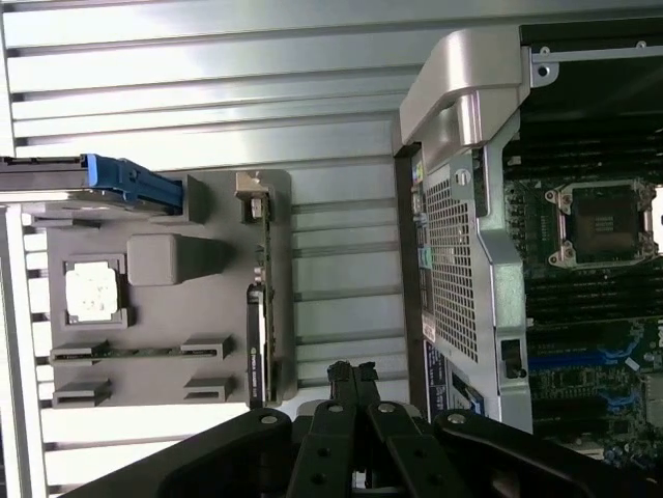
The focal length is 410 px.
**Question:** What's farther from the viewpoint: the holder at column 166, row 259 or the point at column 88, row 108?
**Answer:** The point at column 88, row 108 is the more distant one.

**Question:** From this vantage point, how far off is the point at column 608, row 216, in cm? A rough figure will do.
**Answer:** Looks like 35 cm.

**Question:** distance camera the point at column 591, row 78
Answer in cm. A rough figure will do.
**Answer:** The point at column 591, row 78 sits about 23 cm away.

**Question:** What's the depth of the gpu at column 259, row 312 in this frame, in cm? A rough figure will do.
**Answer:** 29 cm, roughly.

